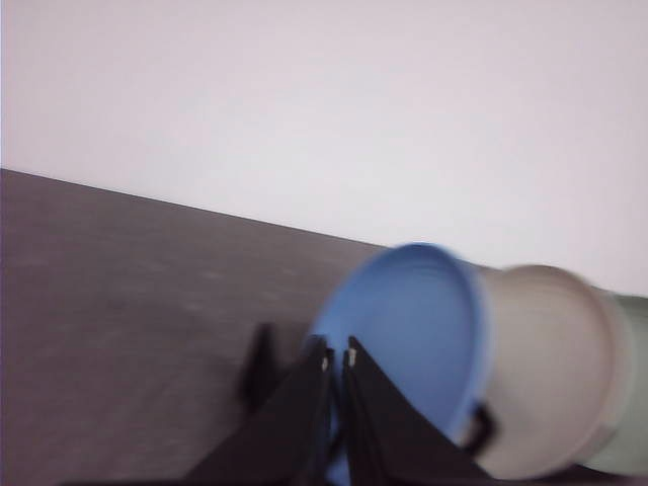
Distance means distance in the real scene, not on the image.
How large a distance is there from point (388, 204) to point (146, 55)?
0.438 meters

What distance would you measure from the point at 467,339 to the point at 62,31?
62.2 centimetres

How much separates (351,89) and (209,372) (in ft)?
1.543

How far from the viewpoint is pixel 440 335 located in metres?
0.362

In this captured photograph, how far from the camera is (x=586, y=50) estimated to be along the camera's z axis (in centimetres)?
75.2

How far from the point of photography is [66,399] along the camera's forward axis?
364mm

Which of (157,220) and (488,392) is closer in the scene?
(488,392)

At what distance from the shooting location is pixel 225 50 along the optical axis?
2.118ft

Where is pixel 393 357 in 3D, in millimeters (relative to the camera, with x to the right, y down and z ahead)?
(49, 100, 398)

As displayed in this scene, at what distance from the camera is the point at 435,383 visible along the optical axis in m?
0.343

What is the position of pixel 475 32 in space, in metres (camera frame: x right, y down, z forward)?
(0.211, -0.319, 0.705)

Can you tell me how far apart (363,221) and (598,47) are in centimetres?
47.6

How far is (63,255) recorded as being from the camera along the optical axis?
1.720 ft

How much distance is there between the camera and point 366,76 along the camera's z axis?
2.303ft

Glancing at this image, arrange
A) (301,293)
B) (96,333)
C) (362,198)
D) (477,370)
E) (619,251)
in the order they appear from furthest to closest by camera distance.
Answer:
(619,251) > (362,198) > (301,293) > (96,333) > (477,370)

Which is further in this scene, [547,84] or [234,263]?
[547,84]

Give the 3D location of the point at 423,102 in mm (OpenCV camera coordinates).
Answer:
(139, -224, 740)

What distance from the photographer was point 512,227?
0.899 m

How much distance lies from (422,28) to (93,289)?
0.567 metres

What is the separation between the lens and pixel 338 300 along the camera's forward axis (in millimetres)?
461

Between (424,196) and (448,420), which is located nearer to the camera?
(448,420)

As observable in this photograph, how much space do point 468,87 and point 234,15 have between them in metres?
0.374

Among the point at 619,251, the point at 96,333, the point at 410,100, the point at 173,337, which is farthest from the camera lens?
the point at 619,251
